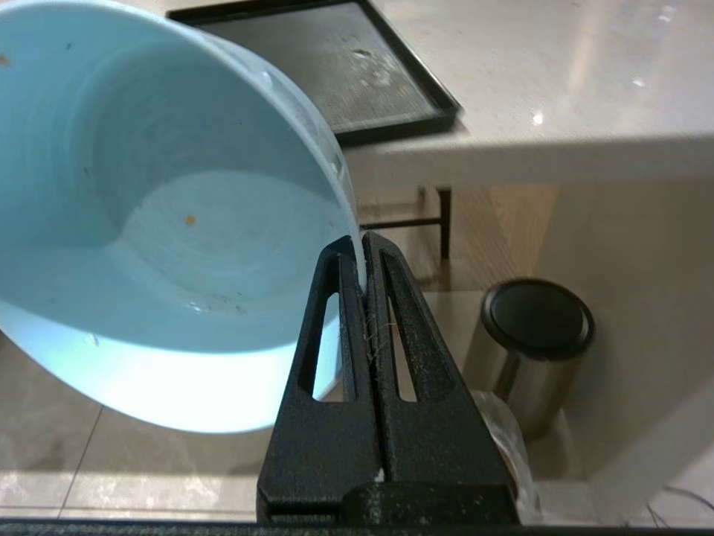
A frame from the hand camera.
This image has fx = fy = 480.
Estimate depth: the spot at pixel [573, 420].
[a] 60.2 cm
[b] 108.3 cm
b
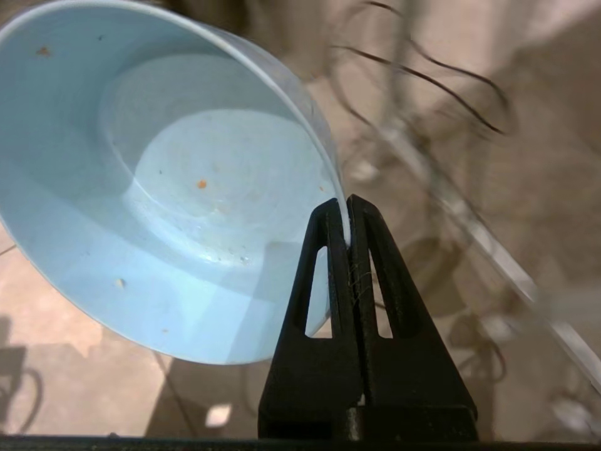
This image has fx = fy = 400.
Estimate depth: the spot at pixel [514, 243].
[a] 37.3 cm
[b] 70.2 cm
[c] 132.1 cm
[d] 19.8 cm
b
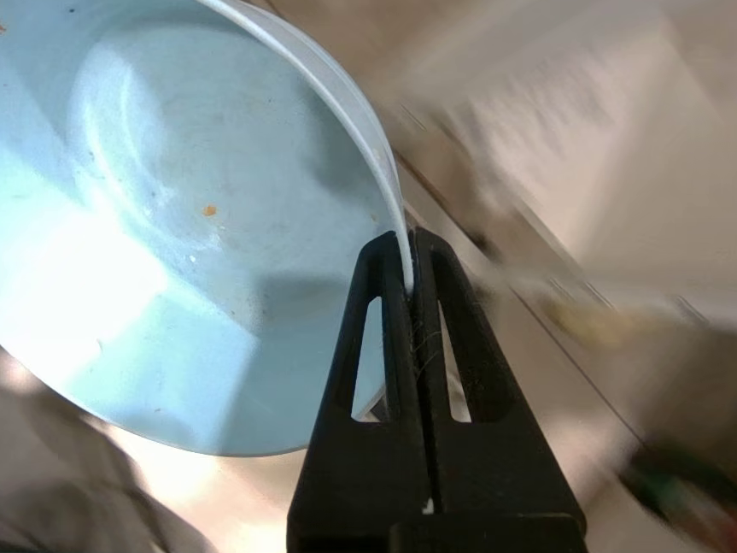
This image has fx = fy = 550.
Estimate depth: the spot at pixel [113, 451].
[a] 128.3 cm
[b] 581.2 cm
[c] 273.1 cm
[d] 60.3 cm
d
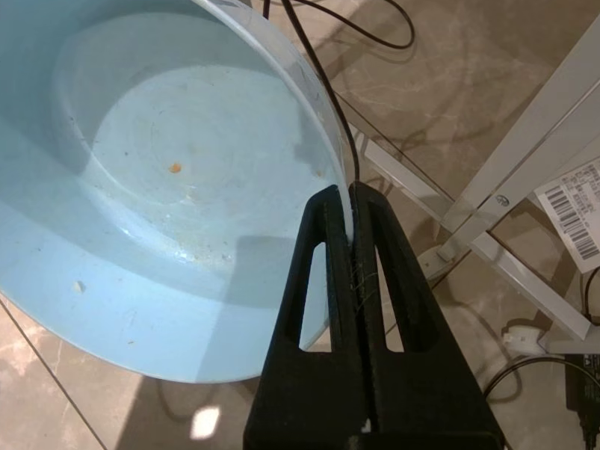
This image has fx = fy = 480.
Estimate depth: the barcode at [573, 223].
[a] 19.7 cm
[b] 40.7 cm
b
